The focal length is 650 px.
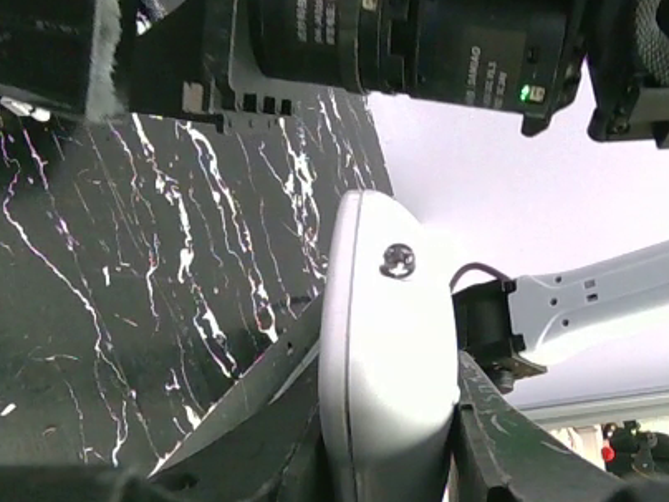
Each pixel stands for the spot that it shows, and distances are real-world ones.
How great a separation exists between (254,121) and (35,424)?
0.140 meters

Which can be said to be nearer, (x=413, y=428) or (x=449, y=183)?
(x=413, y=428)

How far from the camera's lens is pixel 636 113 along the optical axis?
0.656 ft

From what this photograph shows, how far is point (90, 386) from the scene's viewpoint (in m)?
0.279

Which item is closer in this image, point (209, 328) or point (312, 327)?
point (209, 328)

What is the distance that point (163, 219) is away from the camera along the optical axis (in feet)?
1.148

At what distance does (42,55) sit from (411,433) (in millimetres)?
185

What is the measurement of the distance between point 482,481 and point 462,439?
1.9 cm

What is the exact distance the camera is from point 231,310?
39.2 centimetres

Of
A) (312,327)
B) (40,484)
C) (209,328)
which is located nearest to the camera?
(40,484)

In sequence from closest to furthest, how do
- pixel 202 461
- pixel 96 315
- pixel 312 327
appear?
pixel 202 461 < pixel 96 315 < pixel 312 327

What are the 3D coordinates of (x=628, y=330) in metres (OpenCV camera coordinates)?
(0.213, 0.057, 0.446)

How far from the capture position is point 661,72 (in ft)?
0.618

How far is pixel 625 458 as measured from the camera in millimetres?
1072

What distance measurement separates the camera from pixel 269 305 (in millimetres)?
437

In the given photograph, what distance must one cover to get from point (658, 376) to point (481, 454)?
32.91 inches

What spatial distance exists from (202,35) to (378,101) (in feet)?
1.965

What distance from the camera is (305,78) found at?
9.39 inches

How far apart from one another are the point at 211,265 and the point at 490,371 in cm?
24.6

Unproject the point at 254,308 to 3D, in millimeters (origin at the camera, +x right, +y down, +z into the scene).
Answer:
(-50, 37, 418)

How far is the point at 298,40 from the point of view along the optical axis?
8.82 inches

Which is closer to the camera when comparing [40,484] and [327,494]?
[40,484]

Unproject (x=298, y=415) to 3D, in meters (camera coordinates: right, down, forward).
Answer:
(-0.005, 0.025, 0.099)
